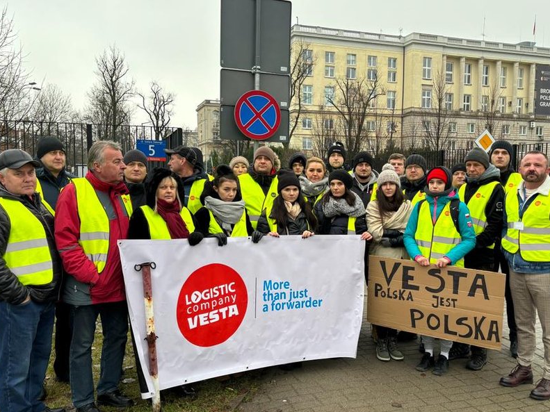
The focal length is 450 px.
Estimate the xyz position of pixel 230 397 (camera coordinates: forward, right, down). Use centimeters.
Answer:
(381, -38, 162)

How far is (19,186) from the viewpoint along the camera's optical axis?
317cm

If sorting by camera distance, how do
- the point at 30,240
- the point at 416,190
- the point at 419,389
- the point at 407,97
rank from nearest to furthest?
the point at 30,240, the point at 419,389, the point at 416,190, the point at 407,97

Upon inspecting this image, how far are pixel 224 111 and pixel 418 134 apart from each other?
2211 inches

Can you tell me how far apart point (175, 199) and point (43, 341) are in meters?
1.47

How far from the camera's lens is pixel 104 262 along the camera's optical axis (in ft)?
11.2

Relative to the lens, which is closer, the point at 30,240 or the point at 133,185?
the point at 30,240

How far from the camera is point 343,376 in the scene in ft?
13.8

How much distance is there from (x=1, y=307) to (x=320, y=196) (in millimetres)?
3238

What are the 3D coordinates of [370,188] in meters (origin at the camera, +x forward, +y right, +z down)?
(5.28, 1.14, -0.21)

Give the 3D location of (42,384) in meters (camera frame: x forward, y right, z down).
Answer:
(3.55, -1.81, 1.39)

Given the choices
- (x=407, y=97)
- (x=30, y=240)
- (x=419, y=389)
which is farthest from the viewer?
(x=407, y=97)

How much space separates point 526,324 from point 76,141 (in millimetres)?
11525

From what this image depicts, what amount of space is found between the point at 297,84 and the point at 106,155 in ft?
105

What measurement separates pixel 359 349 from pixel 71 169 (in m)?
10.6

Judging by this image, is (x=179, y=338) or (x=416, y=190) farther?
(x=416, y=190)

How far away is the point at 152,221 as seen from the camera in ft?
11.9

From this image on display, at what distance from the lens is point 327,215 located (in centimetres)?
468

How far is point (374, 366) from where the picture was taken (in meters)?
4.44

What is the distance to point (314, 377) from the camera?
419 cm

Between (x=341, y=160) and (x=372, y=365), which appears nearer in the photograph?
(x=372, y=365)

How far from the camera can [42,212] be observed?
3.40 m

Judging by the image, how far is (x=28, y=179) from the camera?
3215 millimetres
